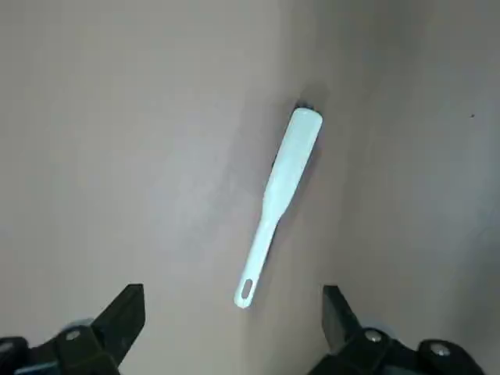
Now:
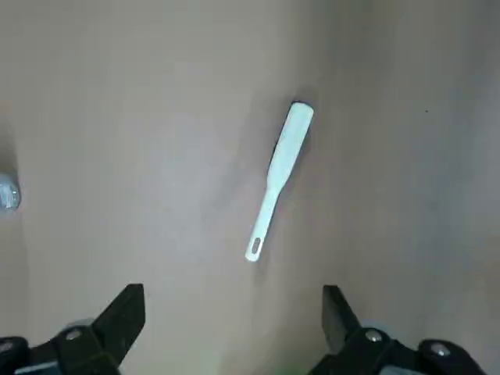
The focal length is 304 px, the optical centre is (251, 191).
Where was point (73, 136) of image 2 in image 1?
[31, 149]
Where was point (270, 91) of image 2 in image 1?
[268, 93]
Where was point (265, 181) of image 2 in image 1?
[260, 207]
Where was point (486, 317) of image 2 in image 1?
out of view
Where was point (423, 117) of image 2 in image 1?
[467, 125]
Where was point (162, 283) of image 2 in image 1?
hidden
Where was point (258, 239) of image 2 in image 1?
[249, 281]
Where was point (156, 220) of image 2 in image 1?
[132, 248]
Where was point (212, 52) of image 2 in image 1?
[193, 44]
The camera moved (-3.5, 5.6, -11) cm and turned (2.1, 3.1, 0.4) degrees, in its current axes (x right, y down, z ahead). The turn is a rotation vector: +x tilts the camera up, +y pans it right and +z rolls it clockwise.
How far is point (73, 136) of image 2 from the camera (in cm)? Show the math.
In image 1: (31, 149)
Lens distortion: small
With the camera's turn undone = (31, 149) rotated by (-2.1, -3.1, -0.4) degrees = (6, 160)
Shift in x = 6 - 73 = -67 px
Pixels from centre = 6 - 251 = -245 px
Depth = (focal length × move right - pixels from centre × move ahead) / shift = (304 × (-3.5) - (-245) × (-11)) / (-67) = (-1064 - 2695) / (-67) = -3759 / (-67) = 56.1 cm
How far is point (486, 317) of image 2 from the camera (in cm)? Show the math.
In image 1: out of view, so can't triangulate
Estimated depth ≈ 63.4 cm
